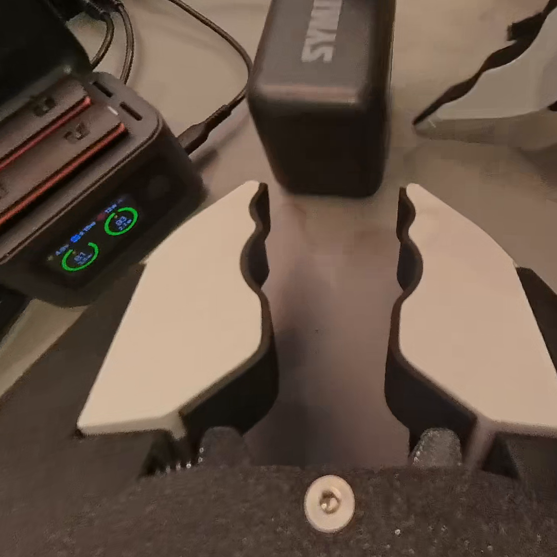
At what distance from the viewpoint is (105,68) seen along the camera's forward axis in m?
0.227

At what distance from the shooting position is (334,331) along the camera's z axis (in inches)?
6.28

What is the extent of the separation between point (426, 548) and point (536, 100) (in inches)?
5.59

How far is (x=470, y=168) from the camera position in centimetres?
16.8

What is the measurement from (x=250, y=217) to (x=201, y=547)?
7.2 centimetres

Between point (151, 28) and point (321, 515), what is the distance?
0.260 meters

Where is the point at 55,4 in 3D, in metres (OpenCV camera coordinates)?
(-0.124, -0.158, 0.235)

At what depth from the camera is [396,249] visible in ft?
0.539

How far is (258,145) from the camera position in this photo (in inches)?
7.61

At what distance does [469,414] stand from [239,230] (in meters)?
0.065

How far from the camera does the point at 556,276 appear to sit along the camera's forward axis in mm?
147

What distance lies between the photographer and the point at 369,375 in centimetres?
15.2

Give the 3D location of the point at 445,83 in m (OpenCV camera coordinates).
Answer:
(0.084, -0.098, 0.184)

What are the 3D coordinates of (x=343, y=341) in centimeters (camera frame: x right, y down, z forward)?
(2.6, 2.2, 15.8)

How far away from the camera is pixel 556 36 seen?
11.0cm

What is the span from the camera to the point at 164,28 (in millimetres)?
231
